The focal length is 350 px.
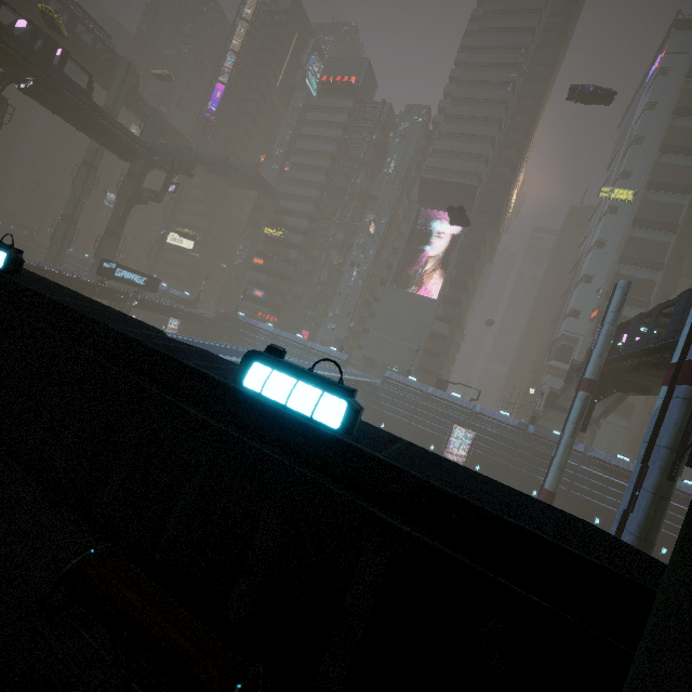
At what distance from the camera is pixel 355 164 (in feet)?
209

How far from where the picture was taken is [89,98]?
3788 cm

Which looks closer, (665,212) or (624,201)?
(665,212)

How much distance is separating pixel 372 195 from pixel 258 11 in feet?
173

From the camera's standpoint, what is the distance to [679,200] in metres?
51.1

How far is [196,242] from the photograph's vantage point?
7525 cm

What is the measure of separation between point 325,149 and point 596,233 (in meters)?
50.1

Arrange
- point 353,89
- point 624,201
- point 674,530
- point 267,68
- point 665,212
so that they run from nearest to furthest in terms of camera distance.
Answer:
point 674,530
point 665,212
point 624,201
point 353,89
point 267,68

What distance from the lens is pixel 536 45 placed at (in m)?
58.6

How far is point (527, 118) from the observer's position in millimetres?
57812

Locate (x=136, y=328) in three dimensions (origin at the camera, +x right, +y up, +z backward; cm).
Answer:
(-289, 25, -479)

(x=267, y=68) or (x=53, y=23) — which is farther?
(x=267, y=68)

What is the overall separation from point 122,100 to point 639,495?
7699 cm

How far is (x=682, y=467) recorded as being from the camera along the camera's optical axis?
13.0 m

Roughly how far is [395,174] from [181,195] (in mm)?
42129

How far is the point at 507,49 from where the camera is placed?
5422 centimetres

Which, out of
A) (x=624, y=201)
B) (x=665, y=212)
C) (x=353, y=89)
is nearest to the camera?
(x=665, y=212)

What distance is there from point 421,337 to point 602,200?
158 ft

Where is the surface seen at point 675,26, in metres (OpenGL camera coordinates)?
(54.63, 53.01, -57.41)

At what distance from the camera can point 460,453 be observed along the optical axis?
41.1 meters

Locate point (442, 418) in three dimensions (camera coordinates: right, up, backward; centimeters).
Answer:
(1181, -891, -4222)

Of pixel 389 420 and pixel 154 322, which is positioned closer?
pixel 389 420

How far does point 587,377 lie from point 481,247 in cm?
3665
